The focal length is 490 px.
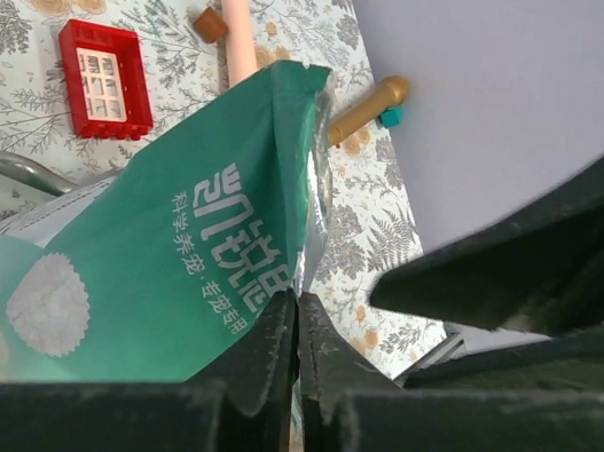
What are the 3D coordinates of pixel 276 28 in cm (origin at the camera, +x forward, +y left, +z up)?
(67.9, 3.4, 27.0)

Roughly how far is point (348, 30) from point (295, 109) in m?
0.73

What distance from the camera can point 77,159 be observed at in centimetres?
44.9

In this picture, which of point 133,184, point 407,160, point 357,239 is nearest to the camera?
point 133,184

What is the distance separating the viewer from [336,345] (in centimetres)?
9.9

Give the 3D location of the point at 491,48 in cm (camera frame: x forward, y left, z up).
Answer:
(72.9, -27.8, 26.1)

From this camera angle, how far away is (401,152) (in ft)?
2.81

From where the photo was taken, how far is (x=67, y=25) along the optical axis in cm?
44.2

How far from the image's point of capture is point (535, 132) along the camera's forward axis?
712mm

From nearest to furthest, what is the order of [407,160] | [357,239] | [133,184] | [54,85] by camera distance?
[133,184], [54,85], [357,239], [407,160]

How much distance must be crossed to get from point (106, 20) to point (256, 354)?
0.50m

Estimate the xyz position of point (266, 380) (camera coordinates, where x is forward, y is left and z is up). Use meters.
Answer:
(0.080, 0.006, -0.025)

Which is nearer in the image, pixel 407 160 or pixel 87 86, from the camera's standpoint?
pixel 87 86

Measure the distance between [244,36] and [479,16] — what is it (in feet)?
1.21

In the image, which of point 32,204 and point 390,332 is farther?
point 390,332

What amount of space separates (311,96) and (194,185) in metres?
0.05

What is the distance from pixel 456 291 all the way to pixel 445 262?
0.044 ft

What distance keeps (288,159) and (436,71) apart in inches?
28.63

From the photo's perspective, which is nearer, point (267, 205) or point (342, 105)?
point (267, 205)

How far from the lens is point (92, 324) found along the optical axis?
18.0 centimetres

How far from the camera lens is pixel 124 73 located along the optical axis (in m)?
0.49

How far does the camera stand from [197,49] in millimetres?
575

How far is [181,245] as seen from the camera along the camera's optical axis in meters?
0.16
